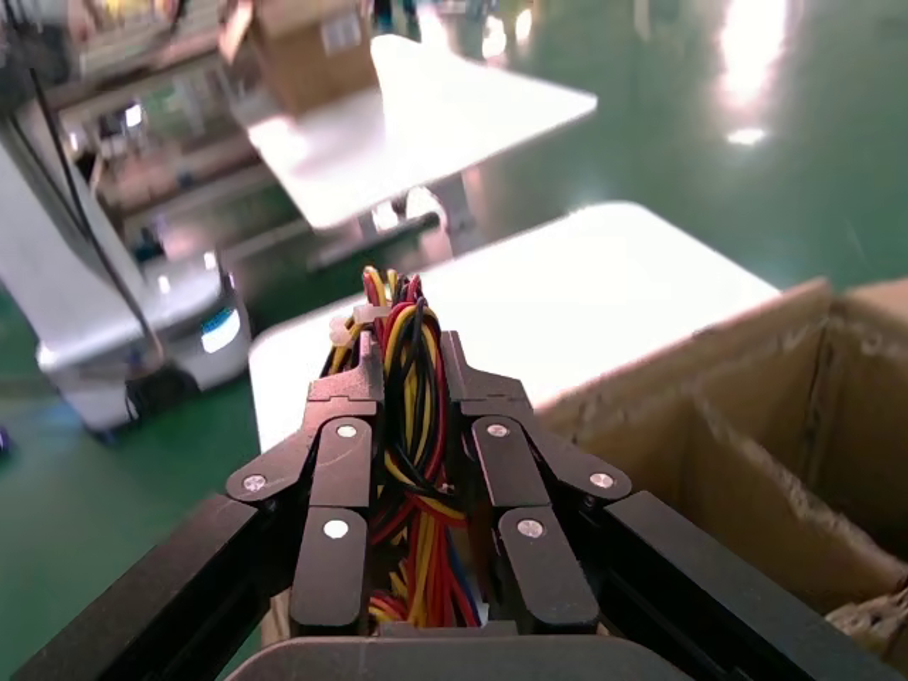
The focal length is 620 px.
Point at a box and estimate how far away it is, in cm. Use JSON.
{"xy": [302, 39], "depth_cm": 153.2}
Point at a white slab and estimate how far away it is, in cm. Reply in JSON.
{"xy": [565, 301], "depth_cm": 73.6}
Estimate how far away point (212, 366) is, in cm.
189.5
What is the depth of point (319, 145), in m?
1.431
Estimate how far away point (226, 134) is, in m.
2.467
